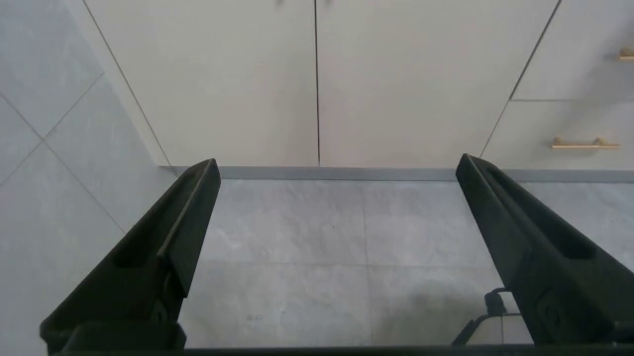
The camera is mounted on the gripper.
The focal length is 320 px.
What's the depth to the spot at 617,28?
=> roughly 576 millimeters
Please compute the straight-line distance between the floor at 296,258 and the spot at 617,28.
=> roughly 815 millimeters
Give me the depth of the spot at 426,197.
=> roughly 948 millimeters
How far does the spot at 127,68 sit from the spot at 325,40?
=> roughly 420 millimeters
What's the distance from my viewpoint to the spot at 10,104?
=> roughly 468 millimeters
